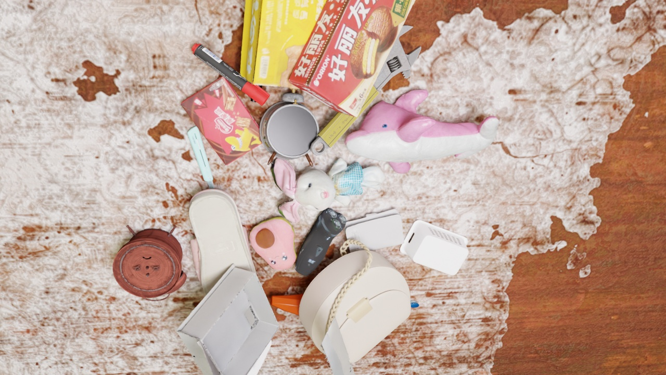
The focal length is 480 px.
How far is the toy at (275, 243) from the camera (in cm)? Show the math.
Edges: (277, 216), (277, 270)
True size parallel to the image plane ≈ 10.4 cm
Size in pixels = 270 - 216 = 54 px
Distance from the camera = focal length * true size / size in pixels = 480 * 10.4 / 54 = 92.4 cm
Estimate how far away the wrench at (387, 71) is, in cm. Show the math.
Edges: (412, 27), (313, 153)
True size parallel to the image plane ≈ 27.6 cm
Size in pixels = sqrt((412 - 313)^2 + (153 - 27)^2) = 160 px
Distance from the camera = focal length * true size / size in pixels = 480 * 27.6 / 160 = 82.8 cm
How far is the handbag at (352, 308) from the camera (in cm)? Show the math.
Edges: (315, 346), (396, 268)
True size parallel to the image plane ≈ 21.9 cm
Size in pixels = sqrt((396 - 315)^2 + (346 - 268)^2) = 112 px
Distance from the camera = focal length * true size / size in pixels = 480 * 21.9 / 112 = 93.9 cm
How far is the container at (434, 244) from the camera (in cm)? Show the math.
Edges: (406, 235), (466, 258)
True size parallel to the image plane ≈ 13.0 cm
Size in pixels = sqrt((466 - 406)^2 + (258 - 235)^2) = 64 px
Distance from the camera = focal length * true size / size in pixels = 480 * 13.0 / 64 = 97.5 cm
